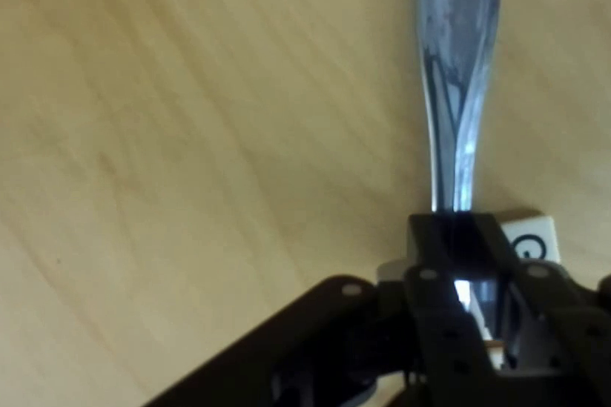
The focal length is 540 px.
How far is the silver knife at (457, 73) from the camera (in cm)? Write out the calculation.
True span ≈ 1.9 cm
Endpoints: (421, 73), (489, 73)
Span in pixels = 489 - 421 = 68 px
Distance from the camera = focal length × true span / span in pixels = 540 × 1.9 / 68 = 15.1 cm
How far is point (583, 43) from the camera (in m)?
0.163
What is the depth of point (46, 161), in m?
0.179
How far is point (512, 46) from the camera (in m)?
0.165
